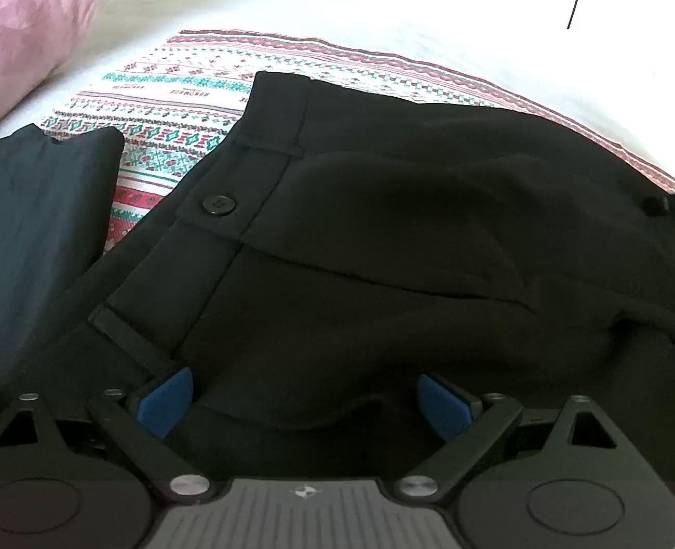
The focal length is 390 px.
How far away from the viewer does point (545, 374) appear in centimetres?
15.2

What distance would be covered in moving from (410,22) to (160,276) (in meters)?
0.56

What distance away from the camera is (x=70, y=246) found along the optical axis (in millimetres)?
161

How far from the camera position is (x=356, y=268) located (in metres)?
0.18

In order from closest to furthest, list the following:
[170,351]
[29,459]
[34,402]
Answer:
1. [29,459]
2. [34,402]
3. [170,351]

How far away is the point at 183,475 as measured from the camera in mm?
60

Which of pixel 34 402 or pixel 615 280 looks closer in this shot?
pixel 34 402

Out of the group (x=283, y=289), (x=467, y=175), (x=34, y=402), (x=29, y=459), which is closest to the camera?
(x=29, y=459)

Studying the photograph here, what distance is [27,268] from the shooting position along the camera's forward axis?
5.92 inches

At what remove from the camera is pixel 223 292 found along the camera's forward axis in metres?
0.16

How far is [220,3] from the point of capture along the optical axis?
0.50 metres

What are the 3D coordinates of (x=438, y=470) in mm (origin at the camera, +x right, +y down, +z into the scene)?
(20, 37, 65)

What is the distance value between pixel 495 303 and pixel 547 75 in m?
0.49

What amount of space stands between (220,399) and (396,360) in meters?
0.07

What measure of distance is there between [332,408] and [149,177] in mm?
183

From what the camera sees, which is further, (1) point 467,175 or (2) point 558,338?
(1) point 467,175

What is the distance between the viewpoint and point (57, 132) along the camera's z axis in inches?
9.54

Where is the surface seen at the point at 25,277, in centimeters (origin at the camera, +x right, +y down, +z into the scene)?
(-15.7, 0.1, 14.7)

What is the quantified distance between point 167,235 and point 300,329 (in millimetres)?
84

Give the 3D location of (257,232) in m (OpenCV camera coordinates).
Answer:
(-0.039, -0.021, 0.184)

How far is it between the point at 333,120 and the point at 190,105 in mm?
124

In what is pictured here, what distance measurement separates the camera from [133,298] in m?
0.15
